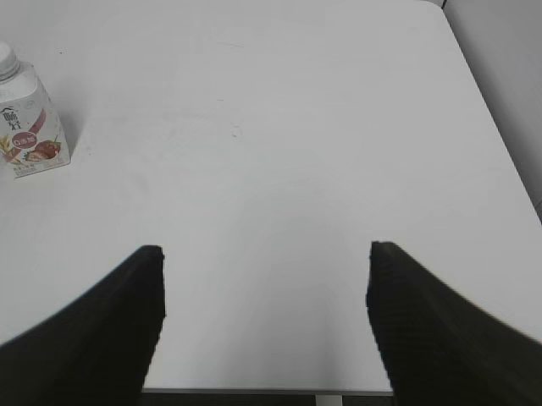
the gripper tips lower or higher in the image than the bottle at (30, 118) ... Lower.
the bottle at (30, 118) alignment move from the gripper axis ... 22.9cm to the left, 3.5cm down.
